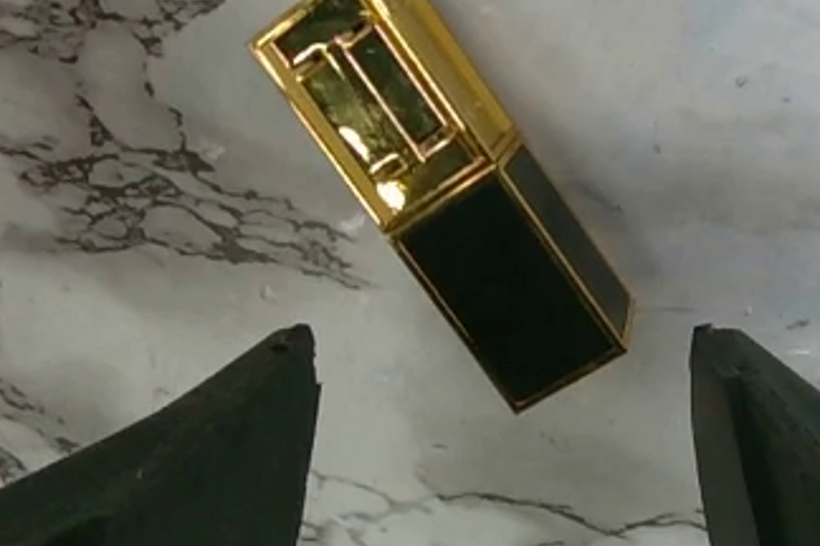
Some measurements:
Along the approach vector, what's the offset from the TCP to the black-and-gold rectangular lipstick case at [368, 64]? 36 millimeters.
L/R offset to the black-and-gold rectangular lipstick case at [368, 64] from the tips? 21 millimeters left, more or less.
